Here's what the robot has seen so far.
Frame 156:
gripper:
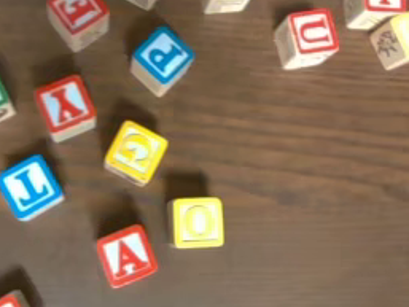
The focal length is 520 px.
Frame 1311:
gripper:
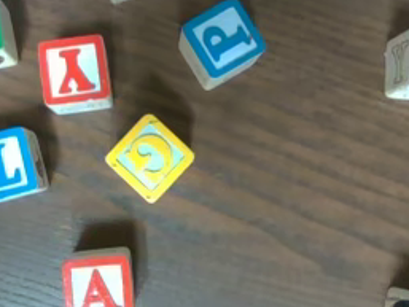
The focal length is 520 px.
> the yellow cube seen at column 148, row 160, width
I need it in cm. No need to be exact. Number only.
3
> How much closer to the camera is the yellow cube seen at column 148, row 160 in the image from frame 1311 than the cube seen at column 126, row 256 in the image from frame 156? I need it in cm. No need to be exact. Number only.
8
